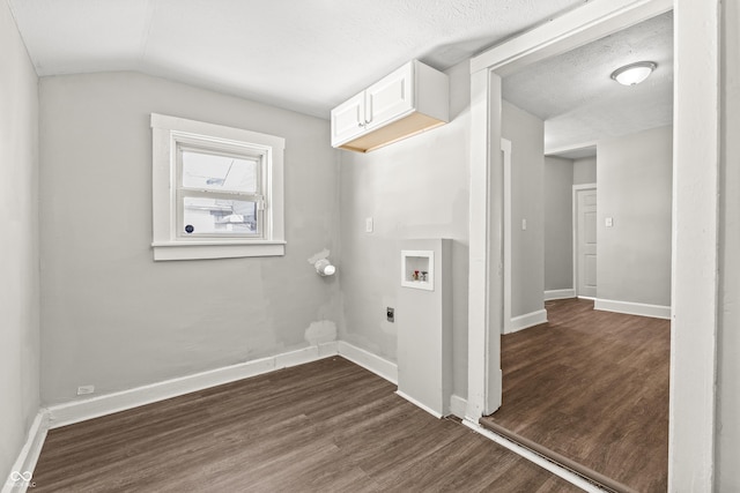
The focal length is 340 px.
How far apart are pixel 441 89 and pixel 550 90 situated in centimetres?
163

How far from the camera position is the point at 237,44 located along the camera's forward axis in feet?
6.73

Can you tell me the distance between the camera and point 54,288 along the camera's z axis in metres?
2.12

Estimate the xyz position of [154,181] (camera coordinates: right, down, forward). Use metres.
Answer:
(-1.52, -0.46, 2.41)

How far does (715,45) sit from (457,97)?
4.03ft

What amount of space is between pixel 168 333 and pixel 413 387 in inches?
71.5

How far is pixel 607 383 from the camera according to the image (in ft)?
8.55

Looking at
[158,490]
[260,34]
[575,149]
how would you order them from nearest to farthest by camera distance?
[158,490] < [260,34] < [575,149]

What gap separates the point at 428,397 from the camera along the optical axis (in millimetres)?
2283

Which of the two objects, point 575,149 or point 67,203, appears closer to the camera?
point 67,203

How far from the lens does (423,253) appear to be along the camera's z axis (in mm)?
2320

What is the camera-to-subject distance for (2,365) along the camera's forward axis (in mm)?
1439

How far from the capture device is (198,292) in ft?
8.61

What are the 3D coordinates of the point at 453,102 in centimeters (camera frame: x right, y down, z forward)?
(55, -95, 226)

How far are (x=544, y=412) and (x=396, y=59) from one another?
248 cm

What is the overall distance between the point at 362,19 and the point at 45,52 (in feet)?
5.65

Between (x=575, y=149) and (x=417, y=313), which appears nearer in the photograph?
(x=417, y=313)

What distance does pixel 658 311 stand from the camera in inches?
182

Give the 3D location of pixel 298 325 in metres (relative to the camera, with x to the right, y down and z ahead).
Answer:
(-0.65, 0.72, 3.15)

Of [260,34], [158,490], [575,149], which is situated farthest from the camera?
[575,149]

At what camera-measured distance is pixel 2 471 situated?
1391 millimetres

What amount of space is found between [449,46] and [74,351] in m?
3.02

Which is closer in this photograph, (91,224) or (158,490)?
(158,490)
